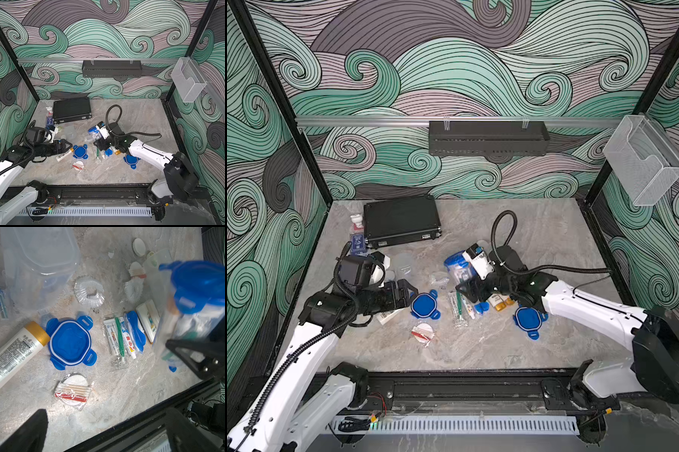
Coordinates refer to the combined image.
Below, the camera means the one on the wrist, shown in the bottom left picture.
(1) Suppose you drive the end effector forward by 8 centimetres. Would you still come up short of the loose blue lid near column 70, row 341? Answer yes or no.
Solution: Yes
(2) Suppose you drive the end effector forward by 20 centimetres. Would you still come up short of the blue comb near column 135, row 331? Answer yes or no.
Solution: Yes
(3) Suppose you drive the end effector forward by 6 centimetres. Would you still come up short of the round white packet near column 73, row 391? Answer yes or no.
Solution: Yes
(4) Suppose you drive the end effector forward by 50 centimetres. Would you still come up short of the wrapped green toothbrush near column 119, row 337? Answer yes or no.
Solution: No
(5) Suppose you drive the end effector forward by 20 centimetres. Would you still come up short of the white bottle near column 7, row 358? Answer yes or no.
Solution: No
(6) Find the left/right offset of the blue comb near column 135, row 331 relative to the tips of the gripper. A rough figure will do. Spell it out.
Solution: Right eight centimetres
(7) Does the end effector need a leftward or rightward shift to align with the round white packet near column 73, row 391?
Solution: Left
